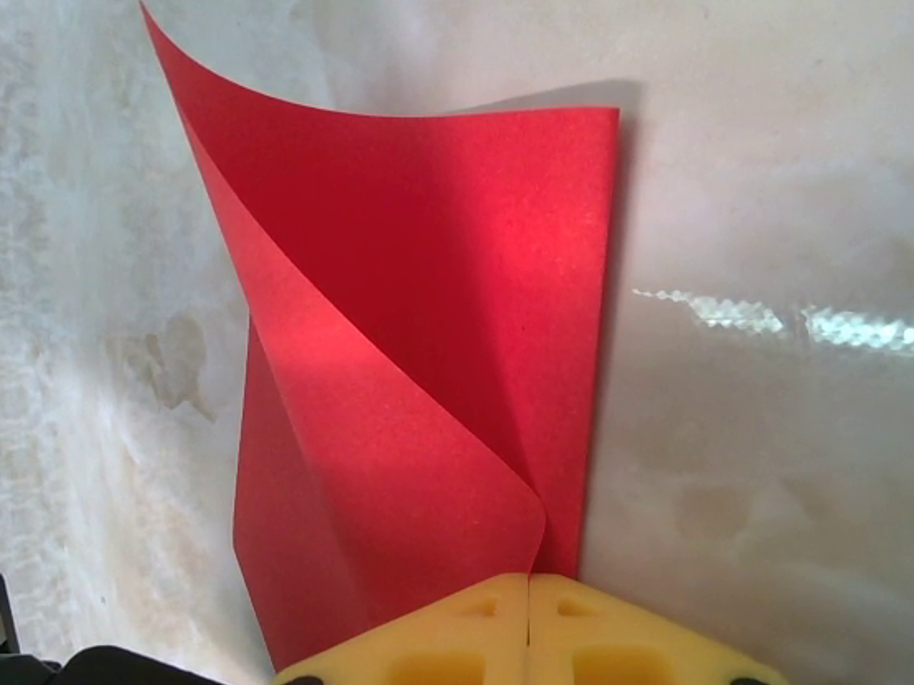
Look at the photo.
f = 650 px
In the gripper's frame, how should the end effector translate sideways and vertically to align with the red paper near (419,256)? Left by 1.7cm, then up by 4.4cm.
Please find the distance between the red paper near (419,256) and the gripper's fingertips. Approximately 5.4cm.
